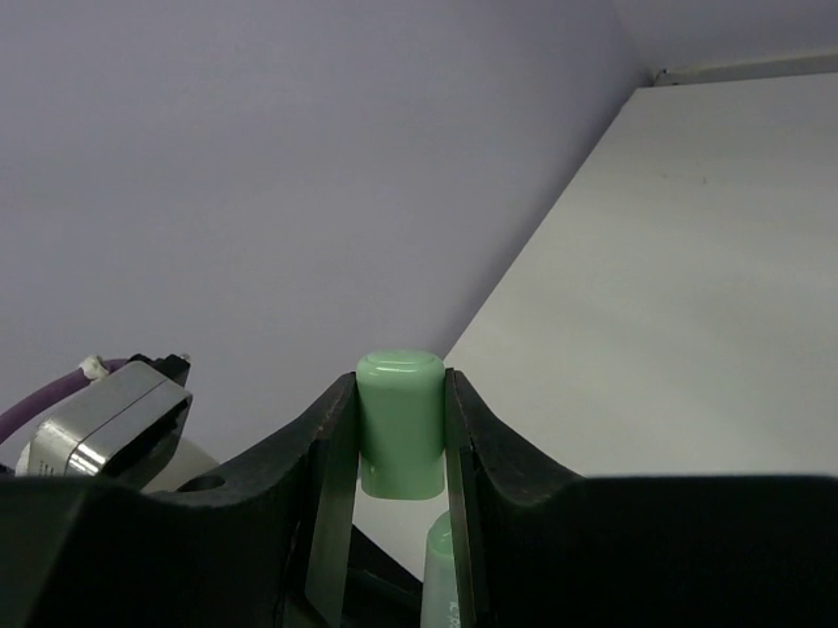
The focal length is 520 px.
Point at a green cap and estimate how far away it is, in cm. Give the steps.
Location: (400, 382)
Endpoints: (400, 351), (400, 499)
Size in the image = 499 - 351 = 148 px
Actual size ≈ 4.1 cm
Depth = focal length × actual size / size in the image = 520 × 4.1 / 148 = 14.4 cm
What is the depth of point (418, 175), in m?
0.60
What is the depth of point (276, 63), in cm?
50.4
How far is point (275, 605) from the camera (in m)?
0.07
